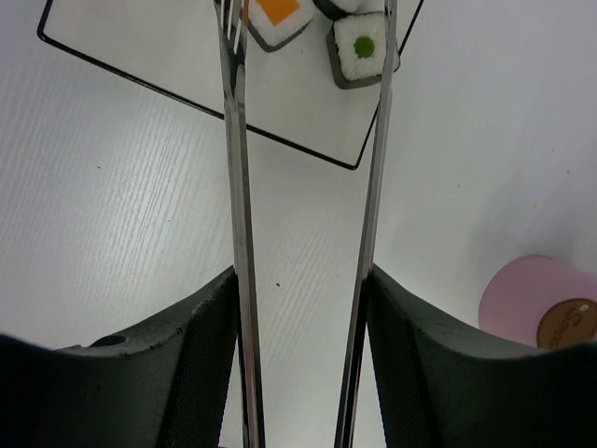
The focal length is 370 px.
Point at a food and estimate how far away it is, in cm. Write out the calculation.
Position in the image: (276, 21)
Opposite edges: (249, 26), (306, 26)
Size in pixels = 306 − 249 = 57 px
True size ≈ 3.7 cm
Depth = focal length × true size / size in pixels = 370 × 3.7 / 57 = 24.0 cm
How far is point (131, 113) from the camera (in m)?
0.250
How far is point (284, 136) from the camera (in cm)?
27.2
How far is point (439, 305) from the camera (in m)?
0.343
